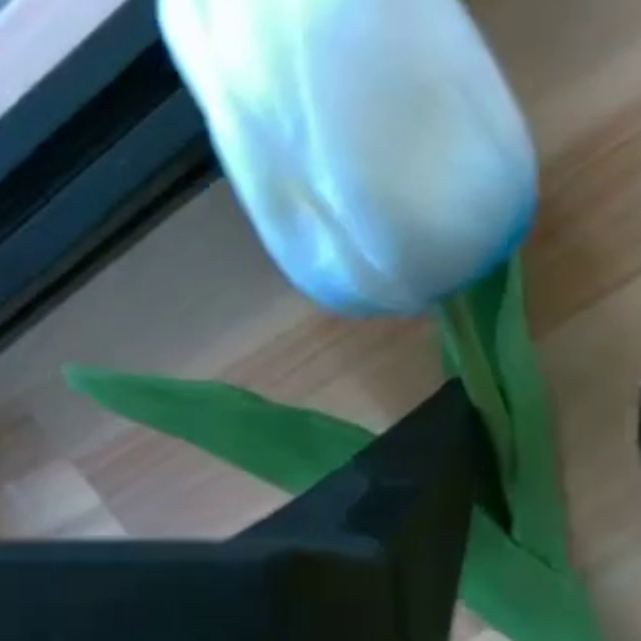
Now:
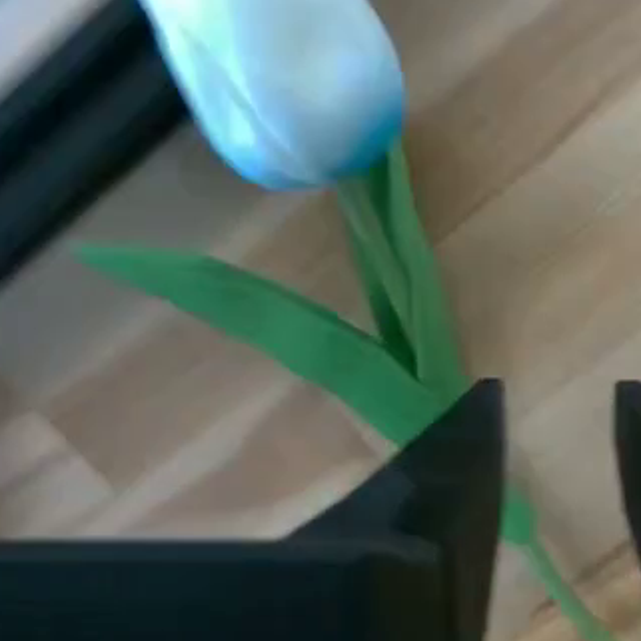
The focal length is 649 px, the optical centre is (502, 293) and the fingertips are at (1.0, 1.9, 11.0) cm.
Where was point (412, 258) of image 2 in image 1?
[514, 379]
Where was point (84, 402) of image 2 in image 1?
[125, 461]
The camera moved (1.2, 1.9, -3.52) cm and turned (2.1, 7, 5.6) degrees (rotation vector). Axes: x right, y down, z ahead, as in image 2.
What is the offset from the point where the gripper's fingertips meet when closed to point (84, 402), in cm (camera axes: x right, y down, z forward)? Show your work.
In image 1: (125, 461)
Lens distortion: small
Corrected for the turn = (125, 461) rotated by (-2.1, -7, -5.6) degrees = (27, 546)
Disparity in y = 546 - 402 = 144 px
Pixels from centre = 546 - 293 = 253 px
Depth = (focal length × move down - pixels from centre × move ahead) / disparity = (649 × 1.9 - 253 × (-3.52)) / 144 = (1233.1 - (-890.56)) / 144 = 2123.66 / 144 = 14.7 cm
Right of the camera = (x - centre x) × depth / focal length = (84 - 502) × 14.7 / 649 = -9.5 cm
Down from the camera = (y - centre y) × depth / focal length = (402 - 293) × 14.7 / 649 = 2.5 cm
Offset = (right, down, depth) - fingertips = (-9.5, 2.5, 14.7) - (1.0, 1.9, 11.0) = (-10.5, 0.6, 3.7) cm
Would closing now pinch that exact spot? no
